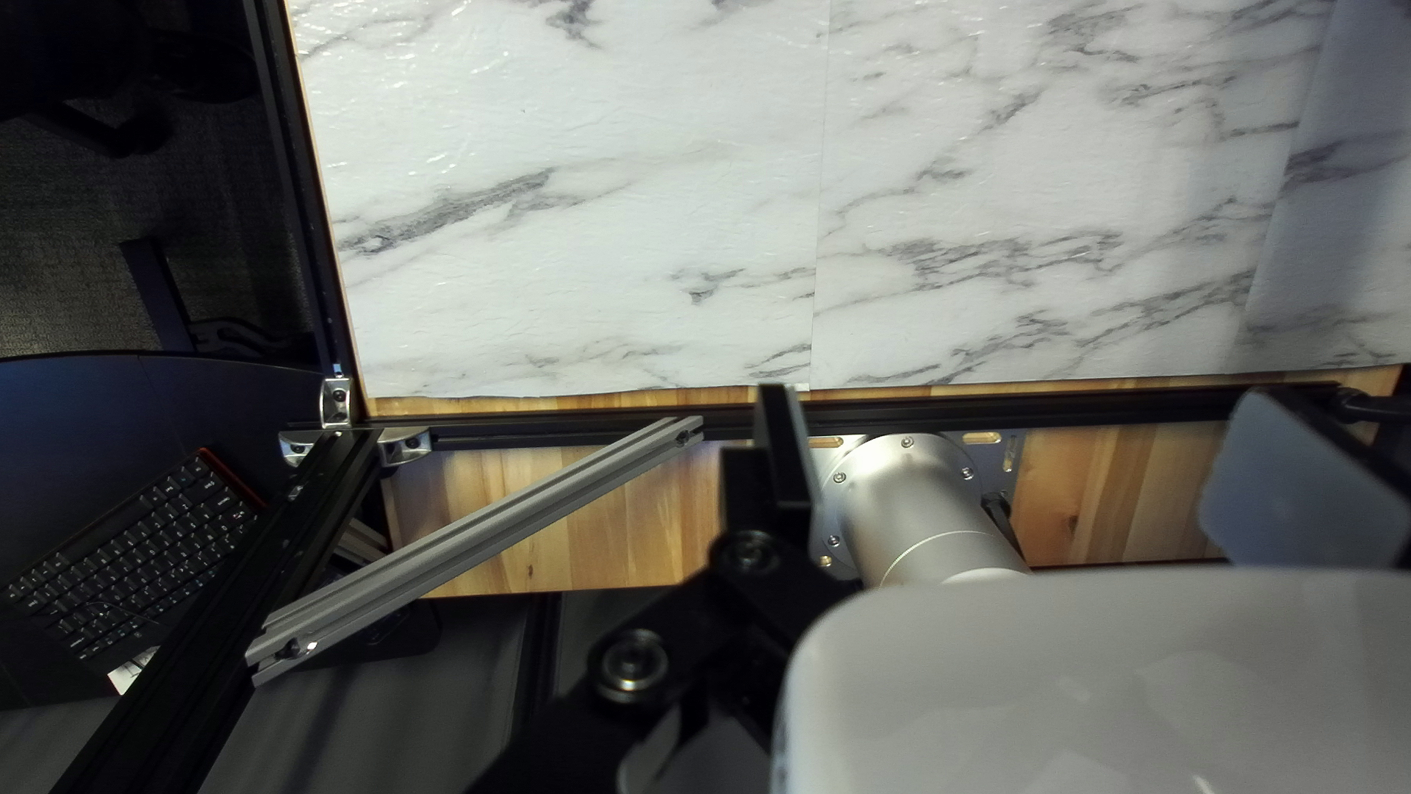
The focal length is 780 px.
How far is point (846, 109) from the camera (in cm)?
47.5
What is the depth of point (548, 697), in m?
0.976
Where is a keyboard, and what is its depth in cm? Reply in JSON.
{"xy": [110, 588], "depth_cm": 78.2}
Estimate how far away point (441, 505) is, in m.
0.576
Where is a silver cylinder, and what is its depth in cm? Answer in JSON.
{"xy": [923, 536], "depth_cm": 46.4}
